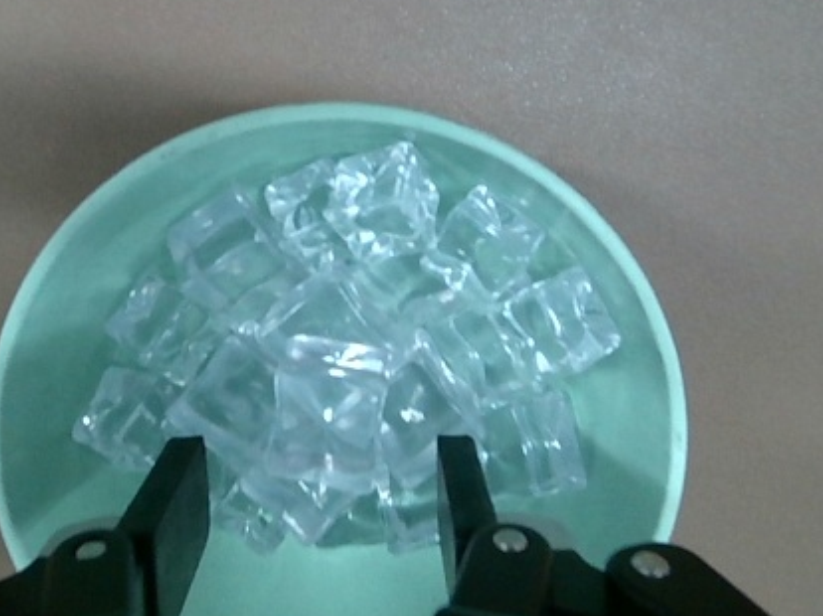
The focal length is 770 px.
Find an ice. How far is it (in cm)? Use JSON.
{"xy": [557, 312], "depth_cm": 16.1}
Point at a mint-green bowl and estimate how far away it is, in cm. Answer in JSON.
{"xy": [346, 605], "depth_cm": 17.9}
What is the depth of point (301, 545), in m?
0.187
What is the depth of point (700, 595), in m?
0.100
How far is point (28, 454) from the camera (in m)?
0.155
